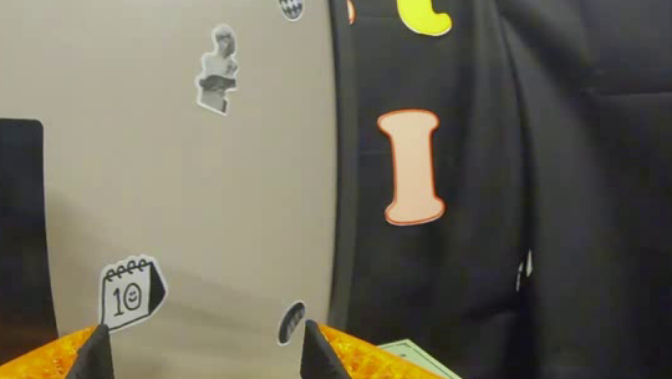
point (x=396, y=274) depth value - 0.88 m
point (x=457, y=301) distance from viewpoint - 0.93 m
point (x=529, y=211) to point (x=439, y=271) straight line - 0.27 m
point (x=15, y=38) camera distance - 0.11 m
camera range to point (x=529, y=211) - 0.89 m
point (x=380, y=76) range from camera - 0.84 m
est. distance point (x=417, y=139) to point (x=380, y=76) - 0.17 m
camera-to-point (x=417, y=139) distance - 0.88 m
